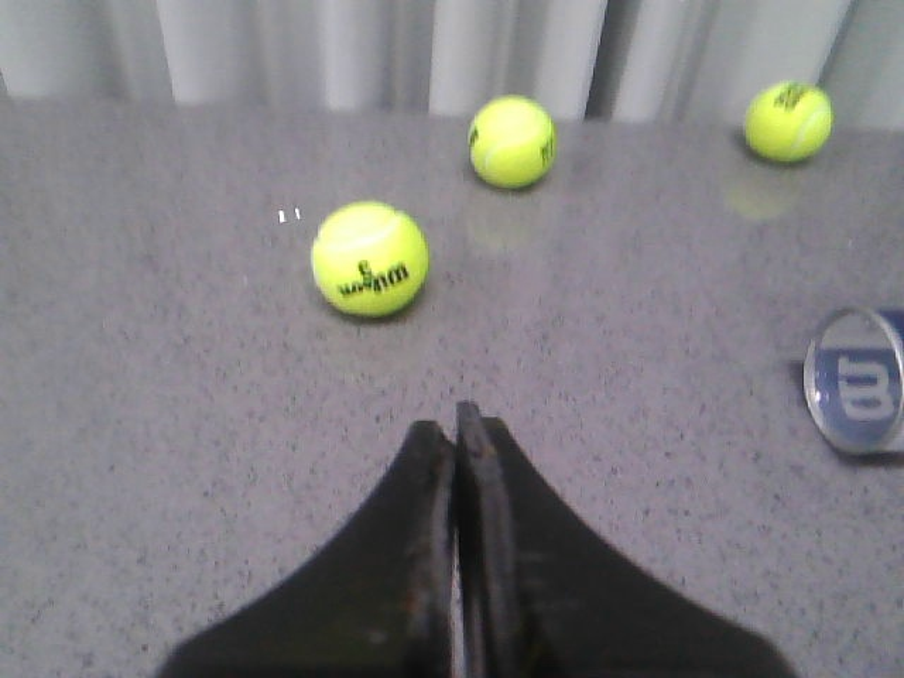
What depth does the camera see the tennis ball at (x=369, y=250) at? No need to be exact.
38 centimetres

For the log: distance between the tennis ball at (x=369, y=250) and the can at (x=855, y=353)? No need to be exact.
28 centimetres

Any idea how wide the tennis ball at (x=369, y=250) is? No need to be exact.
7 centimetres

